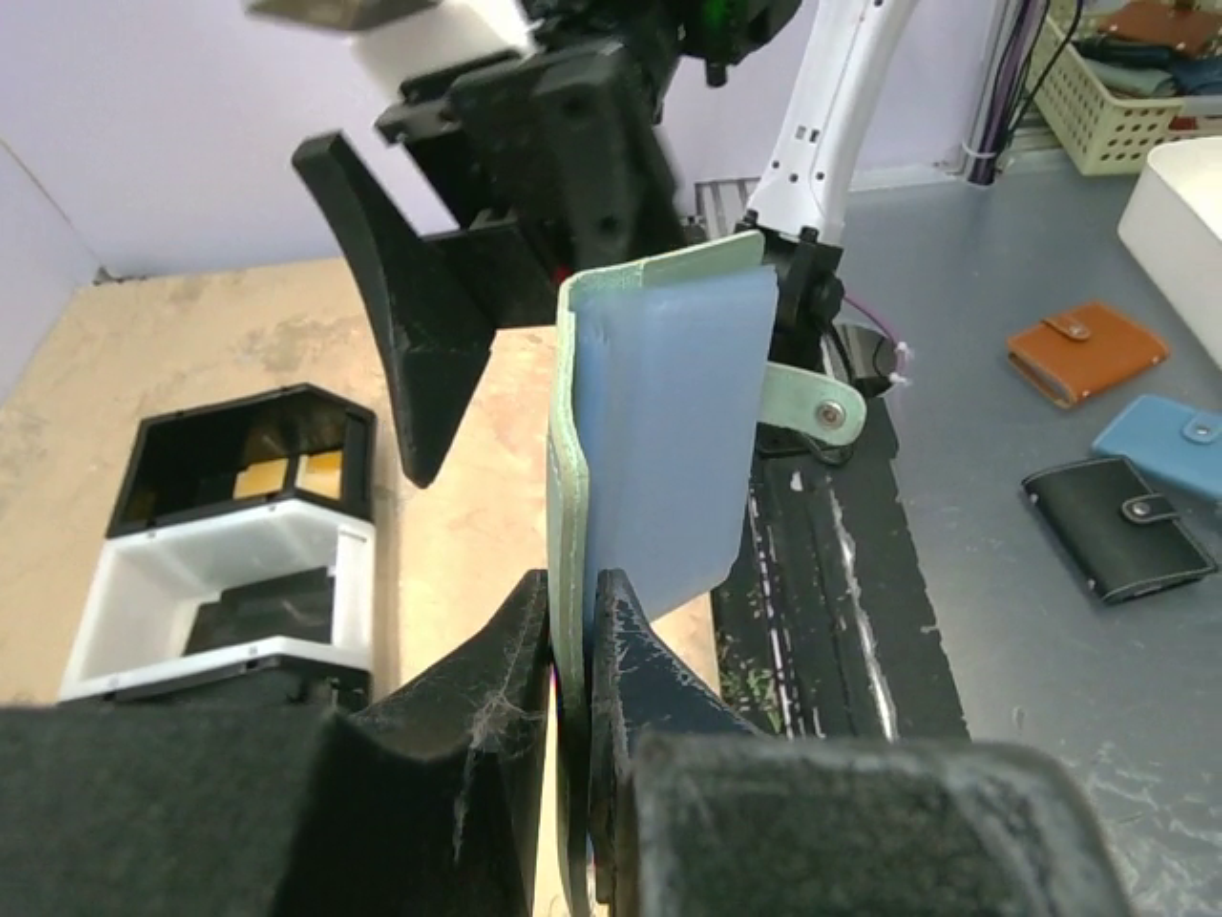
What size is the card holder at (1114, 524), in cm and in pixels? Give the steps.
Real span ≈ 10.3 cm
Edge pixels: (1074, 463), (1161, 589)
Apparent span = sqrt((1161 - 1074)^2 + (589 - 463)^2) = 153 px
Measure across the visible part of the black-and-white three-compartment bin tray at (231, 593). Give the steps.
Real span ≈ 18.9 cm
Edge pixels: (106, 541), (375, 548)
Apparent span = sqrt((375 - 106)^2 + (548 - 541)^2) = 269 px
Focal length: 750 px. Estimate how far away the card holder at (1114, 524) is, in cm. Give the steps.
Distance from the camera = focal length * real span / apparent span = 750 * 10.3 / 153 = 50.5 cm
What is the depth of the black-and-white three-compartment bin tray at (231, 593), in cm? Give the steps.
Distance from the camera = focal length * real span / apparent span = 750 * 18.9 / 269 = 52.7 cm
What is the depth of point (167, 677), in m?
0.46
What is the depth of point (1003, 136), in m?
0.77
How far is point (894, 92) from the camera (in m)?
0.76
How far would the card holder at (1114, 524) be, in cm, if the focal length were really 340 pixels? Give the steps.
Distance from the camera = focal length * real span / apparent span = 340 * 10.3 / 153 = 22.9 cm
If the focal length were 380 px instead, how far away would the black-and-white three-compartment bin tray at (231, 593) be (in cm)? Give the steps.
Distance from the camera = focal length * real span / apparent span = 380 * 18.9 / 269 = 26.7 cm
